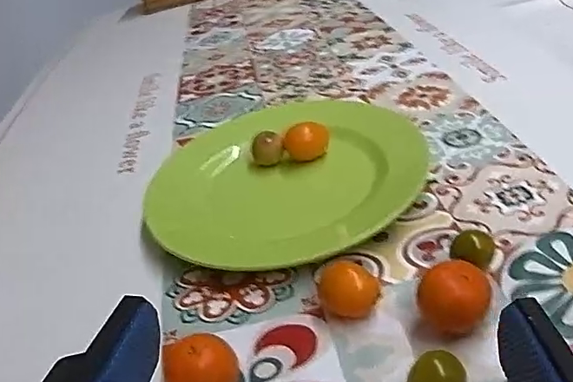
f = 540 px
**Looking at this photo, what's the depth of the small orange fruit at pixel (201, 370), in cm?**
Roughly 23.6 cm from the viewpoint.

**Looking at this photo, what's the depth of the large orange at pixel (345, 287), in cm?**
Roughly 27.6 cm from the viewpoint.

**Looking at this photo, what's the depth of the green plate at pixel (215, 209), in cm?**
Roughly 39.1 cm from the viewpoint.

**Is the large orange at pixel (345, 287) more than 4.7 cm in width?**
no

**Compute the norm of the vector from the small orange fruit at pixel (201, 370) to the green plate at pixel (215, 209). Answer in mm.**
It comes to 169 mm.

